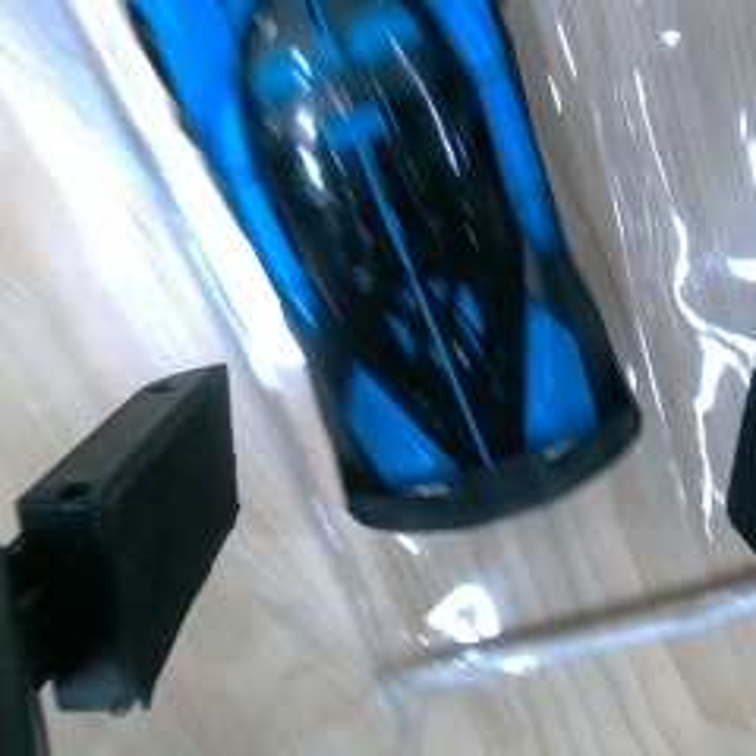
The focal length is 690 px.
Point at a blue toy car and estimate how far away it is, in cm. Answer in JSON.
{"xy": [348, 99], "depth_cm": 12.9}
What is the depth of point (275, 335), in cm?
17.6
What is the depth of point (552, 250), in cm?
14.0
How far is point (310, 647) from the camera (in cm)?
21.7
